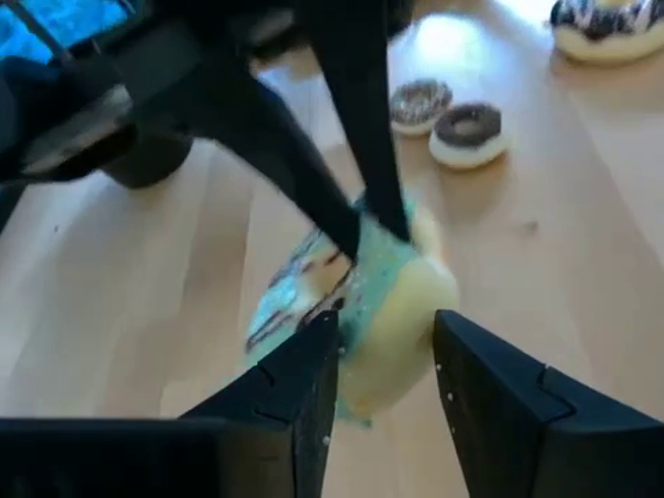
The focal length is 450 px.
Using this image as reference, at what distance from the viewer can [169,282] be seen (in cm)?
33.6

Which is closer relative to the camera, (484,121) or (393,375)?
(393,375)

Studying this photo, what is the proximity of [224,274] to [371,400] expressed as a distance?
222 mm

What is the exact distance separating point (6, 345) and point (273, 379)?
0.39 metres

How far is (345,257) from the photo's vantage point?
0.433 ft

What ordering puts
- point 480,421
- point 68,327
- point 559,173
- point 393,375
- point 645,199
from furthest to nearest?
point 68,327, point 559,173, point 645,199, point 393,375, point 480,421

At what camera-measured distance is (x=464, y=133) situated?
0.29 meters

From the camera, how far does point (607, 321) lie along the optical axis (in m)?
0.21

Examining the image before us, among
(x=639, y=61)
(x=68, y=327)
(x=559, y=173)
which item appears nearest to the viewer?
(x=559, y=173)

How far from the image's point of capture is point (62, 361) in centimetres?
32.6

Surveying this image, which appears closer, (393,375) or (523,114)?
(393,375)

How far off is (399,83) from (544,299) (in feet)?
0.77

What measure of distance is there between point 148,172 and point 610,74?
0.38 m

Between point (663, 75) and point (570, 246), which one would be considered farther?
point (663, 75)

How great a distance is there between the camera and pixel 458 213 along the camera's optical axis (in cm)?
27.7

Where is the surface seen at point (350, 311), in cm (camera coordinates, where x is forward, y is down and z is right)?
(11.4, 1.6, 0.5)

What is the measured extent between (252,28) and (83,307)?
305 millimetres

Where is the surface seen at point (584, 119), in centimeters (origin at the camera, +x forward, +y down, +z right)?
(28.4, -8.4, 16.4)

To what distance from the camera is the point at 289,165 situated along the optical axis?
0.12 metres

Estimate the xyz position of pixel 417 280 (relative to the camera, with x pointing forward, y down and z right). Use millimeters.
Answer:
(111, 8, 21)

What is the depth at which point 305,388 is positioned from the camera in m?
0.07

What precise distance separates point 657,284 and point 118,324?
337 mm

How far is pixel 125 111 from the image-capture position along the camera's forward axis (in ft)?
0.45
